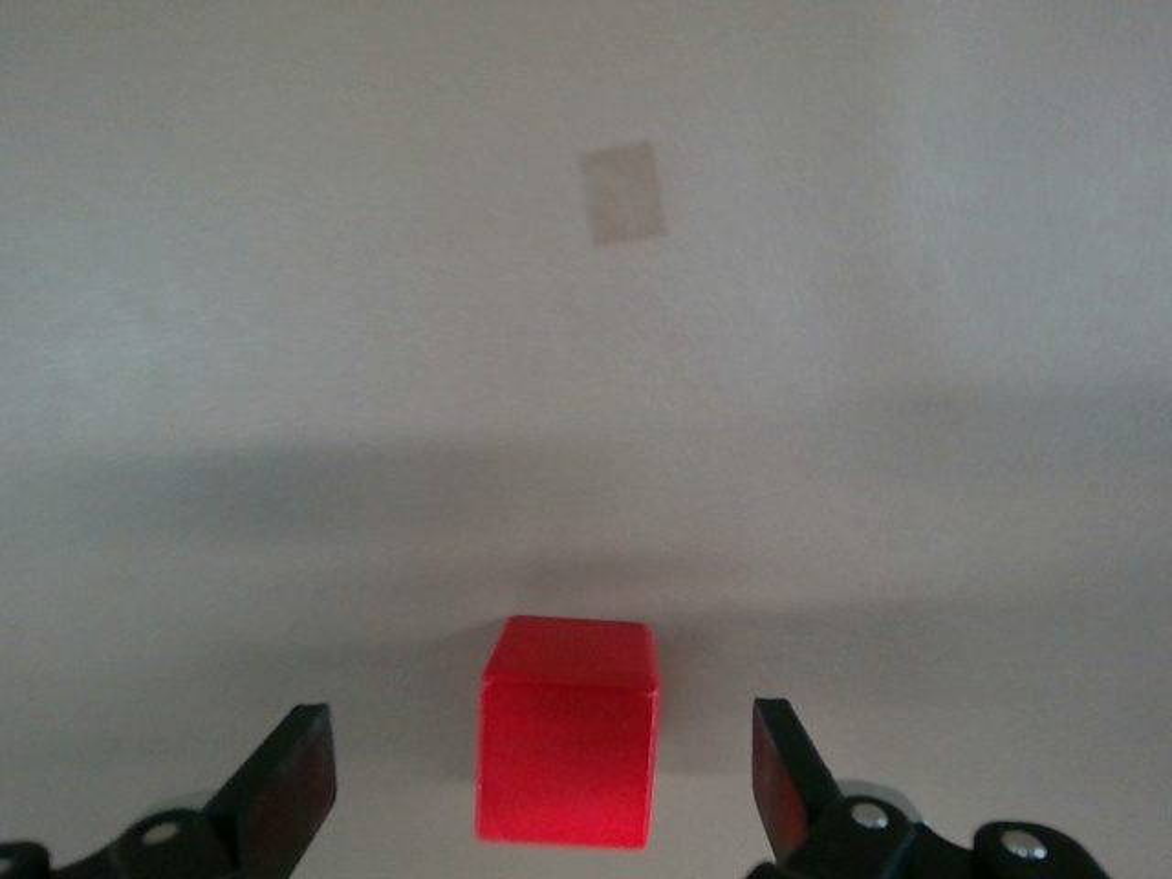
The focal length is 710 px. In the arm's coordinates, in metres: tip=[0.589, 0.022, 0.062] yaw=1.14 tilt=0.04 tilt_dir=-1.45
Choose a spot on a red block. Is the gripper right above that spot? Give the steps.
Red block: pixel (566, 757)
Where the gripper would land: (557, 665)
Offset right in the image ~ 0.003 m
Offset up in the image ~ -0.023 m
Image right, in the arm's axes = (cos(yaw), sin(yaw)) = (cos(1.14), sin(1.14)) = (0.418, 0.909)
Image up, in the arm's axes = (-sin(yaw), cos(yaw)) = (-0.909, 0.418)
Move = offset right * image right + offset up * image up = 0.003 * (0.418, 0.909) + (-0.023) * (-0.909, 0.418) = (0.022, -0.007) m
Goal = tip + move = (0.589, 0.022) + (0.022, -0.007) = (0.611, 0.015) m
Distance to move = sqrt(0.022**2 + (-0.007)**2) = 0.023 m
Lined up (within 0.02 m)? 0.023 >= 0.02, so no
